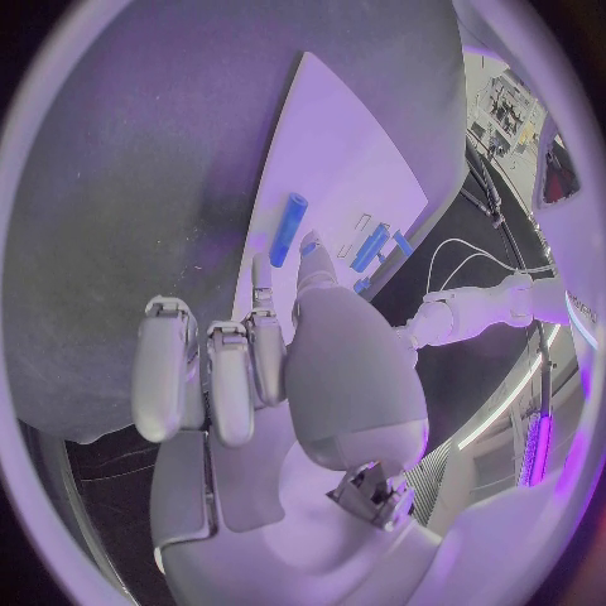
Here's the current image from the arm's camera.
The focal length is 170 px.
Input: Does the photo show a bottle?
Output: No.
Input: Tell me how far it is between the spot at column 376, row 168 and the spot at column 386, row 287. [cm] Number only.
Output: 71.2
Input: Is the peg at column 288, row 229 nearer than 20 cm to the camera or not?
Output: Yes.
